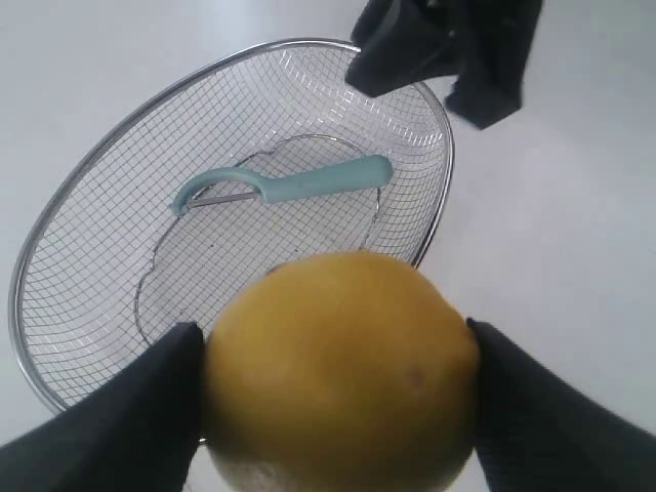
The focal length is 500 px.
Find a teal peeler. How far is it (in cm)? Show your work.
Position in the image: (292, 186)
Endpoints: (176, 195), (392, 167)
Size in the image = √((392 - 176)² + (195 - 167)²) = 218 px
Actual size ≈ 15.7 cm
Depth = focal length · actual size / size in the image = 500 · 15.7 / 218 = 36.0 cm
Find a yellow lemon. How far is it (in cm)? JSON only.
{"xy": [340, 375], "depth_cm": 9.3}
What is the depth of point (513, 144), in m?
0.406
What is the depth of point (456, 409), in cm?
10.1
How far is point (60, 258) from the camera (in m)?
0.312
